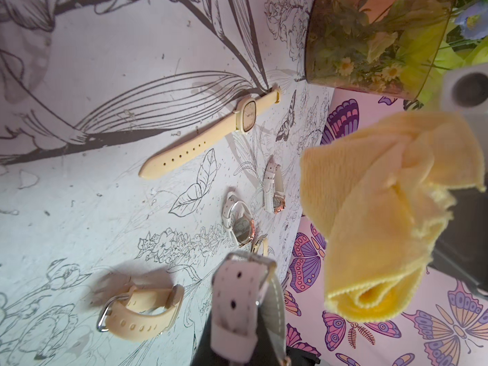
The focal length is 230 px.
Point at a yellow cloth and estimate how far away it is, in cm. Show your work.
Location: (378, 180)
Edges: (378, 122), (417, 287)
Span in the image = sqrt((417 - 378)^2 + (287 - 122)^2) = 170 px
Actual span: about 9.2 cm
Distance from the camera = focal length * actual span / span in the image = 230 * 9.2 / 170 = 12.4 cm
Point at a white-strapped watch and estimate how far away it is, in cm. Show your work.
Location: (273, 183)
Edges: (272, 159), (275, 212)
Span in the image = sqrt((275 - 272)^2 + (212 - 159)^2) = 53 px
Actual span: about 8.1 cm
Distance from the camera = focal length * actual span / span in the image = 230 * 8.1 / 53 = 35.2 cm
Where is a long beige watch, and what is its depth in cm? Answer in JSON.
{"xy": [162, 163], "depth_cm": 15.7}
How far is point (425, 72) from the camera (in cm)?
30.6
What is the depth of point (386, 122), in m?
0.151
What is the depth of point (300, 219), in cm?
76.6
